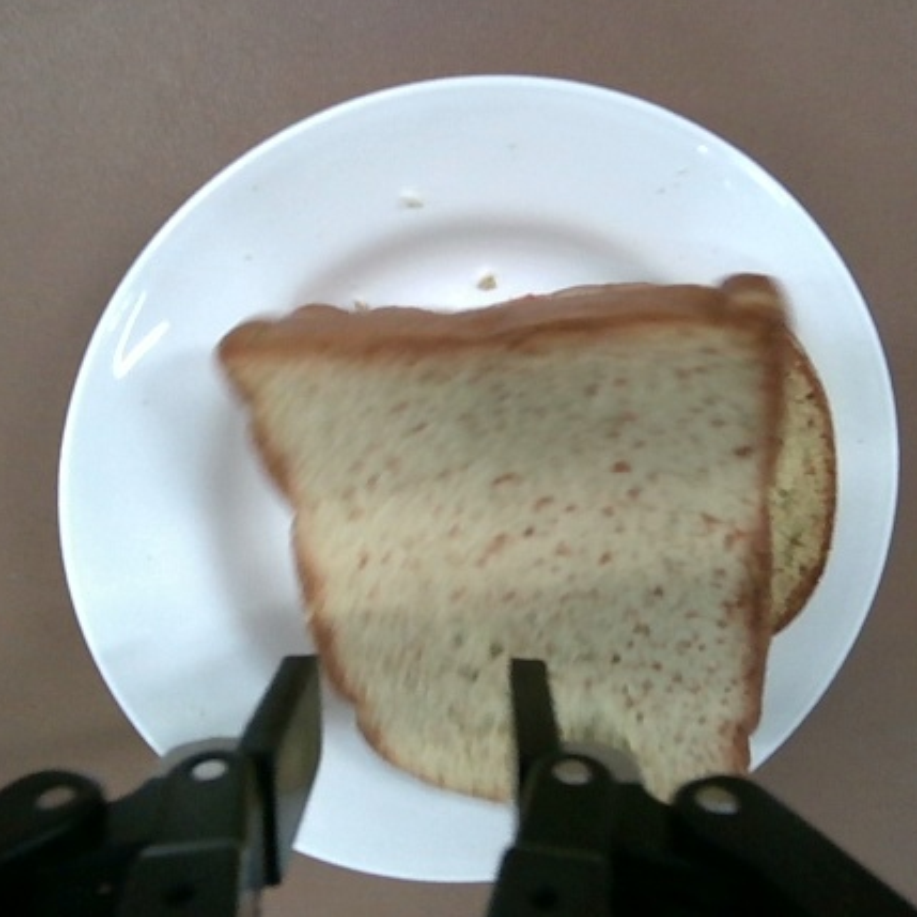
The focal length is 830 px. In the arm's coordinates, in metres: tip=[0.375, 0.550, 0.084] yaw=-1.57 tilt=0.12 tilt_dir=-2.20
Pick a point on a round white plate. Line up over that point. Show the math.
Round white plate: pixel (428, 172)
Where the gripper would land: (415, 659)
Gap right in the picture ≈ 0.008 m
Gap up in the picture ≈ 0.109 m
Picture right, in the arm's axes = (cos(yaw), sin(yaw)) = (cos(-1.57), sin(-1.57)) = (0.001, -1.000)
Picture up, in the arm's axes = (-sin(yaw), cos(yaw)) = (1.000, 0.001)
Move = gap right × picture right + gap up × picture up = 0.008 × (0.001, -1.000) + 0.109 × (1.000, 0.001) = (0.109, -0.008) m
New position = tip + move = (0.375, 0.550) + (0.109, -0.008) = (0.484, 0.542) m
Length of the move = √(0.109² + (-0.008)²) = 0.109 m
Lined up before the move (within 0.02 m)? 0.109 ≥ 0.02, so no
